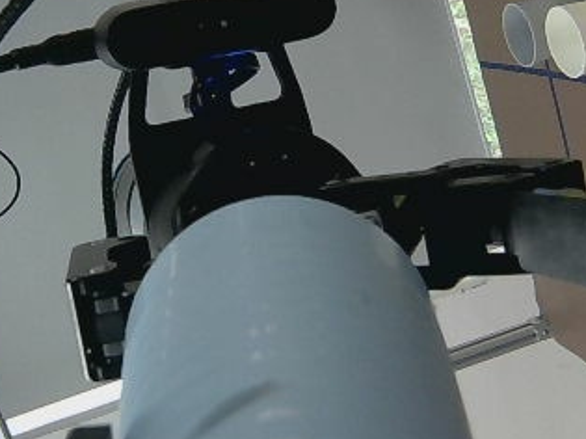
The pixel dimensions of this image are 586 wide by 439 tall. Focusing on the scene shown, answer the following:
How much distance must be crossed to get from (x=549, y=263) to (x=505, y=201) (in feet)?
0.08

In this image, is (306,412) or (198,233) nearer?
(306,412)

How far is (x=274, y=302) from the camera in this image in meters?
0.15

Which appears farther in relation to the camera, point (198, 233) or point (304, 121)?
point (304, 121)

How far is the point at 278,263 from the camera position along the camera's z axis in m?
0.16

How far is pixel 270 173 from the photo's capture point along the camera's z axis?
0.30 meters

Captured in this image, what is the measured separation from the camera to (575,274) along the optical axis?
22.4 centimetres

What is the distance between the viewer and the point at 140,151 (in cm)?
33.0

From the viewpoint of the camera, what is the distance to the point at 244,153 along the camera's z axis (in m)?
0.30

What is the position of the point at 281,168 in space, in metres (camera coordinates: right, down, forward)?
(-0.004, -0.018, 0.301)

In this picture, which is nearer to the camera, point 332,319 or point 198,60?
point 332,319

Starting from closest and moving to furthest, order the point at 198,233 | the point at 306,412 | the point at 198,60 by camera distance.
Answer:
the point at 306,412 → the point at 198,233 → the point at 198,60

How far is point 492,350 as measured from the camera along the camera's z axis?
159.0 cm

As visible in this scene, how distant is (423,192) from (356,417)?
0.14 m

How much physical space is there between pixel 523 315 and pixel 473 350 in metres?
0.14

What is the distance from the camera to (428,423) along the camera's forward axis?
133 millimetres

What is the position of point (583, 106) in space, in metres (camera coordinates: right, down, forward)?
(0.365, -0.143, 1.105)

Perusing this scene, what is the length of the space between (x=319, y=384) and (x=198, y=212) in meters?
0.16

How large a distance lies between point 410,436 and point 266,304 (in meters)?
0.04

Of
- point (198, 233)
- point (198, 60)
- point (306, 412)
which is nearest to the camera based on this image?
point (306, 412)

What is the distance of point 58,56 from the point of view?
12.76 inches

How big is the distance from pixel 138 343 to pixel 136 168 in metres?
0.17

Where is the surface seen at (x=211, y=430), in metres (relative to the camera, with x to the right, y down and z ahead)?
(-0.012, 0.031, 0.128)
